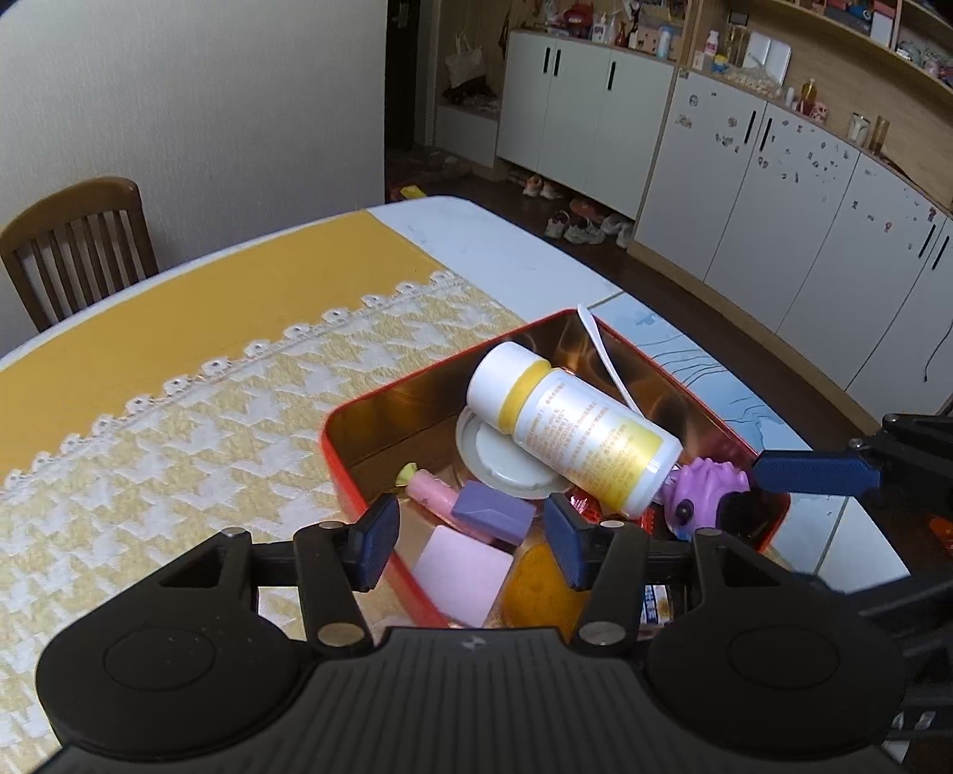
Does the purple toy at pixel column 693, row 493 lie within pixel columns 0 to width / 2? Answer: no
Asked to hand over the right-hand one of the two as seen in the picture, which would you give, the purple toy or the purple block at pixel column 484, row 509? Answer: the purple toy
For someone behind the camera facing the same way, is the yellow patterned cloth at pixel column 216, row 452 on their left-hand side? Answer: yes
